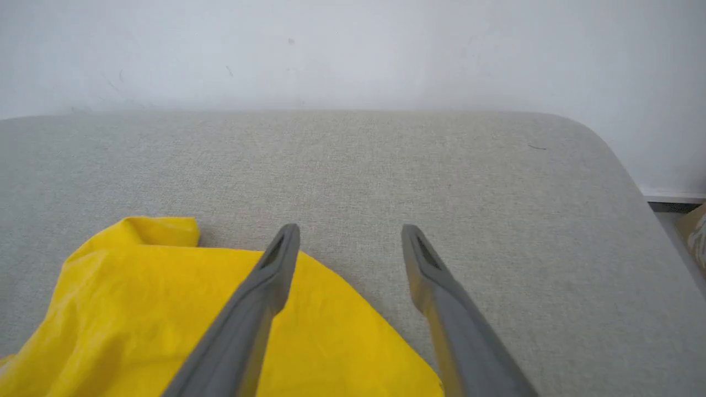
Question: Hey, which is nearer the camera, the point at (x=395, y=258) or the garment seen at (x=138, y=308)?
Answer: garment seen at (x=138, y=308)

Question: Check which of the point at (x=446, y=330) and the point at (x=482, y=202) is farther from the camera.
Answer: point at (x=482, y=202)

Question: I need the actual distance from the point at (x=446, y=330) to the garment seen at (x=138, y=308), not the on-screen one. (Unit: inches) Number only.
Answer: 7.0

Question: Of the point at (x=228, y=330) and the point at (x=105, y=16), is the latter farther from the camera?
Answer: yes

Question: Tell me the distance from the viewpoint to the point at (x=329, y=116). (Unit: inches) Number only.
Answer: 15.0

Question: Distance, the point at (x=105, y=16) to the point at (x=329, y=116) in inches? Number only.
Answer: 16.0

